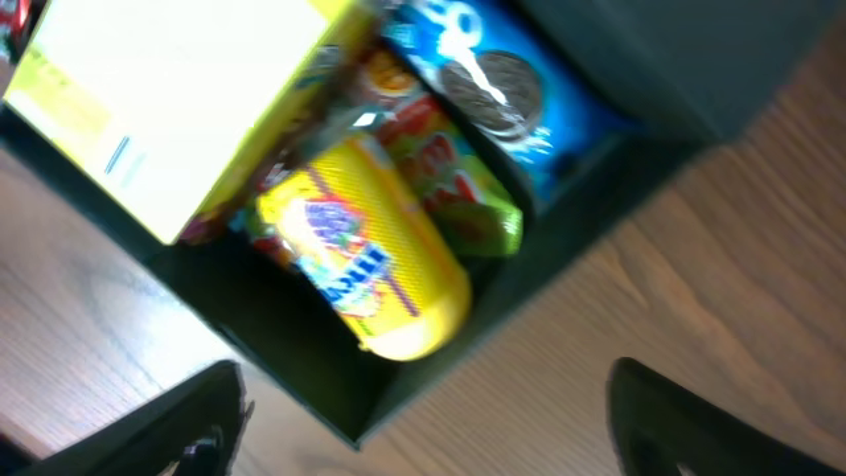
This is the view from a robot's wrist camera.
[request] Are the gripper and the yellow plastic snack packet aligned to within 4.2 cm? (Y/N)
[reply] Y
[request] From where the fingers are now, what move reaches the blue Oreo pack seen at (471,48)? Give all three directions. (Unit: cm) Leave out the unit. Count right and down and forward as positive.
[reply] (2.0, -6.8, 11.2)
[request] Estimate depth: the yellow plastic snack packet. (Unit: cm) Leave out the unit.
[reply] 16.2
